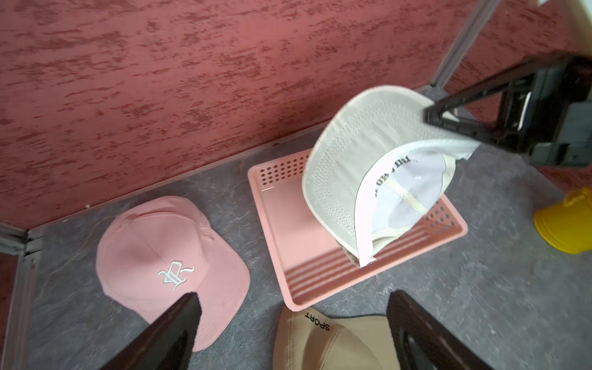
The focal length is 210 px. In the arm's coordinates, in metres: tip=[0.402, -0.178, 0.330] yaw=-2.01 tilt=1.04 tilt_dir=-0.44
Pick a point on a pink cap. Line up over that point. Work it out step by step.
Pink cap: at (166, 250)
Where the gripper would land: (291, 318)
Gap right in the picture ~ -0.195 m
Gap up in the picture ~ 0.084 m
Picture right, in the arm's axes = (cos(yaw), sin(yaw)) = (cos(-2.01), sin(-2.01)) = (-0.425, -0.905)
Picture up, in the arm's axes = (-sin(yaw), cos(yaw)) = (0.905, -0.425)
Move = gap right * picture right + gap up * picture up = -0.195 * (-0.425, -0.905) + 0.084 * (0.905, -0.425) = (0.159, 0.141) m
Goal = tip + move = (0.402, -0.178) + (0.159, 0.141) = (0.561, -0.037) m
Length of the move = sqrt(0.159**2 + 0.141**2) = 0.213 m
Lined up to begin with (within 0.02 m)? 0.213 >= 0.02, so no
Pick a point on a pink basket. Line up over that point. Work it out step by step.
Pink basket: at (298, 304)
Where the gripper would land: (291, 318)
Gap right in the picture ~ 0.010 m
Gap up in the picture ~ 0.017 m
Picture right, in the arm's axes = (cos(yaw), sin(yaw)) = (cos(-2.01), sin(-2.01)) = (-0.425, -0.905)
Picture up, in the arm's axes = (-sin(yaw), cos(yaw)) = (0.905, -0.425)
Move = gap right * picture right + gap up * picture up = 0.010 * (-0.425, -0.905) + 0.017 * (0.905, -0.425) = (0.011, -0.016) m
Goal = tip + move = (0.402, -0.178) + (0.011, -0.016) = (0.413, -0.194) m
Length of the move = sqrt(0.011**2 + (-0.016)**2) = 0.019 m
Lined up to begin with (within 0.02 m)? 0.019 < 0.02, so yes
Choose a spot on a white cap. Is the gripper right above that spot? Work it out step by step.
White cap: at (368, 179)
Where the gripper would land: (291, 318)
Gap right in the picture ~ 0.093 m
Gap up in the picture ~ 0.133 m
Picture right, in the arm's axes = (cos(yaw), sin(yaw)) = (cos(-2.01), sin(-2.01)) = (-0.425, -0.905)
Picture up, in the arm's axes = (-sin(yaw), cos(yaw)) = (0.905, -0.425)
Move = gap right * picture right + gap up * picture up = 0.093 * (-0.425, -0.905) + 0.133 * (0.905, -0.425) = (0.081, -0.141) m
Goal = tip + move = (0.402, -0.178) + (0.081, -0.141) = (0.483, -0.319) m
Length of the move = sqrt(0.081**2 + (-0.141)**2) = 0.163 m
Lined up (within 0.02 m)? 0.163 >= 0.02, so no
